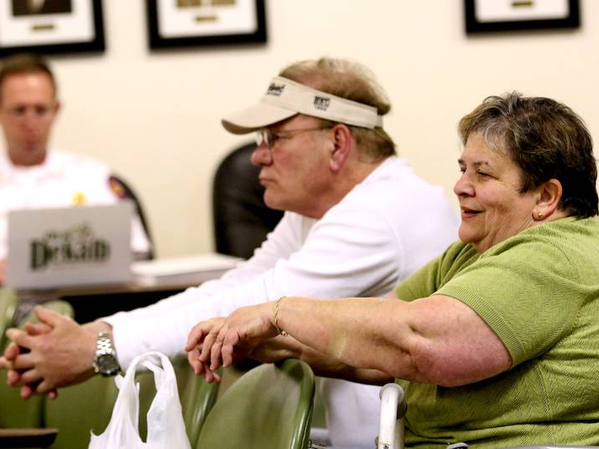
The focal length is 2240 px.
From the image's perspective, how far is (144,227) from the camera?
9088 millimetres

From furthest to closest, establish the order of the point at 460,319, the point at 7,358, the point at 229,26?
the point at 229,26 > the point at 7,358 > the point at 460,319

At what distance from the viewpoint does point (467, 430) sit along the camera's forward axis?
3403mm

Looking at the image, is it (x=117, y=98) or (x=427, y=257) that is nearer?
(x=427, y=257)

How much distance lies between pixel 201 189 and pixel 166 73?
51 cm

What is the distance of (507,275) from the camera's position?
3.21 metres

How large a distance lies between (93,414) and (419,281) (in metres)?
0.98

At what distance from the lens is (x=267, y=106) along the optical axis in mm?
5000

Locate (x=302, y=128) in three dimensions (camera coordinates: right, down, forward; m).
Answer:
(0.01, -0.21, 4.95)

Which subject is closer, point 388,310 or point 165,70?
point 388,310

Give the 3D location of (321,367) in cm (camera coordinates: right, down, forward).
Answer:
(4, 27, 417)

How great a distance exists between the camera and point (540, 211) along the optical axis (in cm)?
344

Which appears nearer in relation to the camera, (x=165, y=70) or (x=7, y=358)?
(x=7, y=358)

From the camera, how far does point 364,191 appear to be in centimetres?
473

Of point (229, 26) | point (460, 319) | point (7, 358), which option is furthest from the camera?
point (229, 26)

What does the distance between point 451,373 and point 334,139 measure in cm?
177

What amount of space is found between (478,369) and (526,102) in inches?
20.9

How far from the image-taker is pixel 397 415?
135 inches

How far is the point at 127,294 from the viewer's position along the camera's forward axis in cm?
705

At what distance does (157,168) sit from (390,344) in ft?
20.4

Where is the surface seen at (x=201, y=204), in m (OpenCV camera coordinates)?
(-0.41, -0.09, 9.52)

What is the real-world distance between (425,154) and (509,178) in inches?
230

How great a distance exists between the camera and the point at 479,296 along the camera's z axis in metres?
3.15
